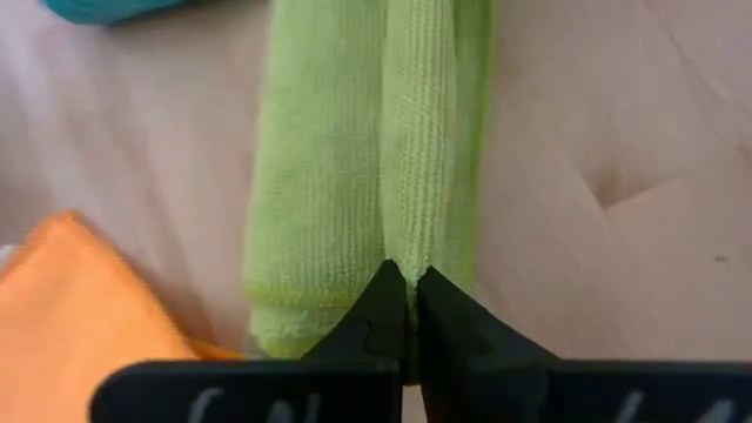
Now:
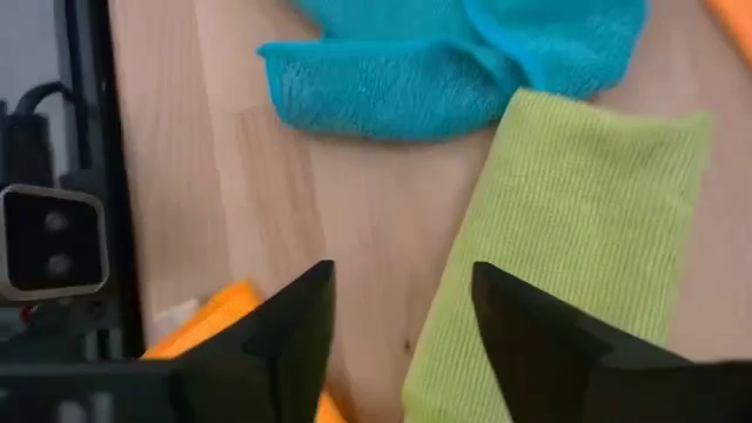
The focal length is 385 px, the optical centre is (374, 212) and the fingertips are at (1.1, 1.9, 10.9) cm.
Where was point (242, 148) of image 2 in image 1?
[43, 70]
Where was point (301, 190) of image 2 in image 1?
[110, 95]
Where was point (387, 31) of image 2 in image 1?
out of view
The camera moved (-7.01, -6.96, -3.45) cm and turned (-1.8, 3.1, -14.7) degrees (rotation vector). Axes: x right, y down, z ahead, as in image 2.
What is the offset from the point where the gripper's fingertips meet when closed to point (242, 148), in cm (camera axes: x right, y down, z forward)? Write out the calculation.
Same point in image 1: (43, 70)
Lens distortion: small
Without the rotation = (43, 70) rotated by (1.8, -3.1, 14.7) degrees = (52, -39)
Shift in x = 52 - 242 = -190 px
Pixels from centre = 52 - 374 = -322 px
Depth = (focal length * move right - pixels from centre * move ahead) / shift = (385 * (-7.01) - (-322) * (-3.45)) / (-190) = (-2698.85 - 1110.9) / (-190) = -3809.75 / (-190) = 20.1 cm
Right of the camera = (x - centre x) * depth / focal length = (242 - 374) * 20.1 / 385 = -6.9 cm
Down from the camera = (y - centre y) * depth / focal length = (148 - 212) * 20.1 / 385 = -3.3 cm
Offset = (right, down, depth) - fingertips = (-6.9, -3.3, 20.1) - (1.1, 1.9, 10.9) = (-8.0, -5.2, 9.2) cm
Between the fingers? no
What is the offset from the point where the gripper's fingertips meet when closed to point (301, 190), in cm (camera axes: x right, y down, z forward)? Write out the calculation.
Same point in image 1: (110, 95)
Lens distortion: small
Without the rotation = (110, 95) rotated by (1.8, -3.1, 14.7) degrees = (117, 8)
Shift in x = 117 - 301 = -184 px
Pixels from centre = 117 - 374 = -257 px
Depth = (focal length * move right - pixels from centre * move ahead) / shift = (385 * (-7.01) - (-257) * (-3.45)) / (-184) = (-2698.85 - 886.65) / (-184) = -3585.5 / (-184) = 19.5 cm
Right of the camera = (x - centre x) * depth / focal length = (301 - 374) * 19.5 / 385 = -3.7 cm
Down from the camera = (y - centre y) * depth / focal length = (190 - 212) * 19.5 / 385 = -1.1 cm
Offset = (right, down, depth) - fingertips = (-3.7, -1.1, 19.5) - (1.1, 1.9, 10.9) = (-4.8, -3.0, 8.6) cm
Between the fingers? no
